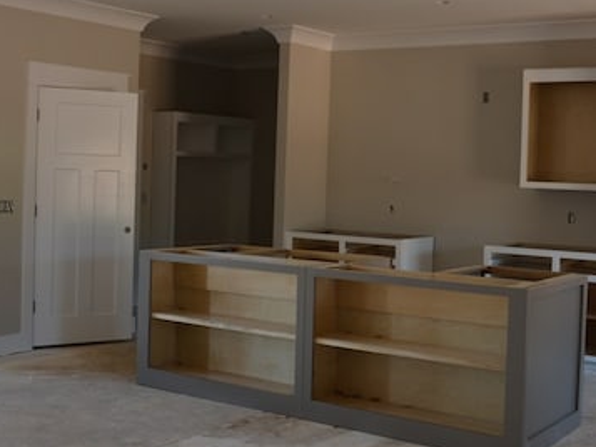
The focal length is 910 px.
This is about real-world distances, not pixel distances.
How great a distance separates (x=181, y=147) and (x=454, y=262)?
10.6 ft

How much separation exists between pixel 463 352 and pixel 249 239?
5.41 m

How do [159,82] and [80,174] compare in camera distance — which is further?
[159,82]

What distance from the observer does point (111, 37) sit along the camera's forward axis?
7.05 m

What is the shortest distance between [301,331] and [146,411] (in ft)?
3.25

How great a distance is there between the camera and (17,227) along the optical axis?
6.55 metres

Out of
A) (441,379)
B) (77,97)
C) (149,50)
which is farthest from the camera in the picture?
(149,50)

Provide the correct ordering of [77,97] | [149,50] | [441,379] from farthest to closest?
[149,50]
[77,97]
[441,379]

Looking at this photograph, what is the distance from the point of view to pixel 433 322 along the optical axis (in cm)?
478

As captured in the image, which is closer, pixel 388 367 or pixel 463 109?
pixel 388 367

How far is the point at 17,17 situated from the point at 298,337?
3.17 metres

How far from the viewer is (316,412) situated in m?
4.95

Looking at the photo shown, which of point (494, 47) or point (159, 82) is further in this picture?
point (159, 82)

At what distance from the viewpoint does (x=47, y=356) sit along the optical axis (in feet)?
21.4

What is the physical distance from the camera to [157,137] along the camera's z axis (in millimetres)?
8822

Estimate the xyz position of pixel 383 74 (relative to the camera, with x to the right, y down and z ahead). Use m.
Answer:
(0.73, -1.29, 7.72)

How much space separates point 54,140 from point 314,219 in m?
2.39

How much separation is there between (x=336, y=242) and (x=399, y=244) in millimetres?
664

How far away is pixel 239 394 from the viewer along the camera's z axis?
5.27 meters

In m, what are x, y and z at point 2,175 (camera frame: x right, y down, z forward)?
(-2.04, -0.33, 6.42)

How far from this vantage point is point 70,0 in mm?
6593

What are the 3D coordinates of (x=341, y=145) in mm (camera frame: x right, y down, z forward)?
(386, -690, 8016)

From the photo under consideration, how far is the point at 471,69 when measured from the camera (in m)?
7.26
